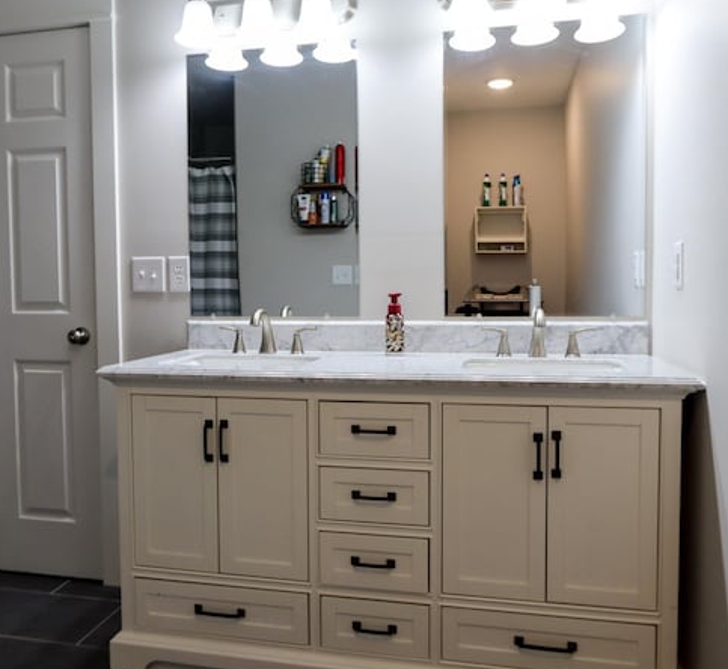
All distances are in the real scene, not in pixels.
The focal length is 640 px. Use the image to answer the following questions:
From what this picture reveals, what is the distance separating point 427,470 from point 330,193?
3.33 ft

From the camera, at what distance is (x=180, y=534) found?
1763mm

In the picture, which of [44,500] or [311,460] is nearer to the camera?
[311,460]

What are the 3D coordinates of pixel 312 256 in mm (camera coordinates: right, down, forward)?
(-173, -265, 2168)

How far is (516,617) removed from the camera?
154 cm

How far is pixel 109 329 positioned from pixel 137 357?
0.14m

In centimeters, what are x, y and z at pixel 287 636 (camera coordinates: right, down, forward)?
(-20, 79, 169)

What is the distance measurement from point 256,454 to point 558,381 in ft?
2.60

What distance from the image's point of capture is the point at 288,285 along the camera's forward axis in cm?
220

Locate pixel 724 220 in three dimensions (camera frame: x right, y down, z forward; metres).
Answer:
(0.74, -0.23, 1.28)

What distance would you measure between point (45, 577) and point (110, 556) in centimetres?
32

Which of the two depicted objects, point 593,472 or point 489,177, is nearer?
point 593,472

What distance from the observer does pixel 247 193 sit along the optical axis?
2.21 meters

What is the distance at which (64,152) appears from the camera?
2.32m

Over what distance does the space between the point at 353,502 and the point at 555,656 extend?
0.60 metres

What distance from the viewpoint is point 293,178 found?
216 cm

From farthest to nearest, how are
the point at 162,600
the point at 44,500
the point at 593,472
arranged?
the point at 44,500 > the point at 162,600 > the point at 593,472

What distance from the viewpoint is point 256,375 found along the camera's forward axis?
64.8 inches

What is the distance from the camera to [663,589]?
146 centimetres

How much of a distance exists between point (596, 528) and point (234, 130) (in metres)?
1.69

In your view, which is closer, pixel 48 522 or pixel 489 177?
pixel 489 177

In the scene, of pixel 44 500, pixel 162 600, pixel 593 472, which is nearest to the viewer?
pixel 593 472

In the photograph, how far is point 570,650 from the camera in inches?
59.4
